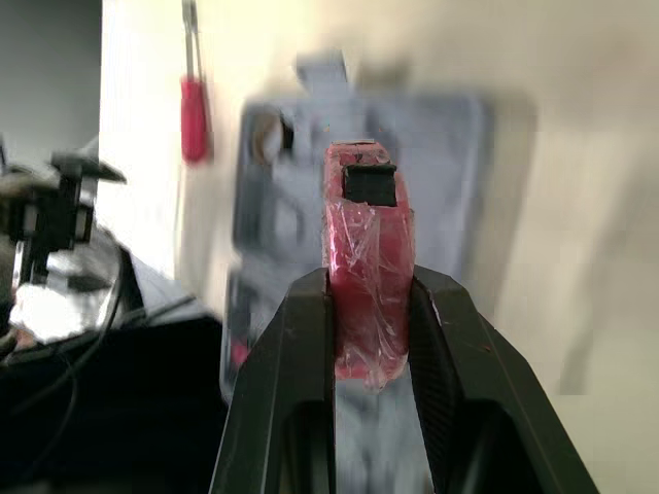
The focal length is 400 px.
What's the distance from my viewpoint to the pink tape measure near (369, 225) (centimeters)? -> 8.2 centimeters.
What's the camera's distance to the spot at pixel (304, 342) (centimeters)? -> 6.7 centimeters.
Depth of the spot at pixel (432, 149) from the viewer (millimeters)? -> 199 millimeters.
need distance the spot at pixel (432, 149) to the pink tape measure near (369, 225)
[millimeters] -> 132 millimeters.
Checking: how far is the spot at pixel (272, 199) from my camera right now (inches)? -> 12.2 inches.
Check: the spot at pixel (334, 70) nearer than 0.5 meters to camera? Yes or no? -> Yes.
